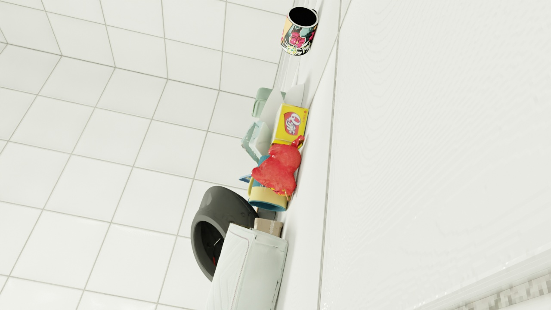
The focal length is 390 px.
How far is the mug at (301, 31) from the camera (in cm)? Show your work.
Edge pixels: (305, 7), (293, 55)
Real span ~ 13.2 cm
Apparent span = sqrt((305 - 293)**2 + (55 - 7)**2) = 49 px
Depth = focal length * real span / apparent span = 390 * 13.2 / 49 = 105.1 cm
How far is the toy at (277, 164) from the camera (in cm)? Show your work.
Edge pixels: (302, 135), (271, 190)
Real span ~ 12.4 cm
Apparent span = sqrt((302 - 271)**2 + (190 - 135)**2) = 63 px
Depth = focal length * real span / apparent span = 390 * 12.4 / 63 = 76.8 cm
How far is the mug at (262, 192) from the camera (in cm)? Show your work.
Edge pixels: (261, 157), (283, 211)
Real span ~ 13.1 cm
Apparent span = sqrt((283 - 261)**2 + (211 - 157)**2) = 58 px
Depth = focal length * real span / apparent span = 390 * 13.1 / 58 = 88.1 cm
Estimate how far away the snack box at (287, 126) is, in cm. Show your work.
Edge pixels: (294, 105), (286, 144)
Real span ~ 8.7 cm
Apparent span = sqrt((294 - 286)**2 + (144 - 105)**2) = 40 px
Depth = focal length * real span / apparent span = 390 * 8.7 / 40 = 84.8 cm
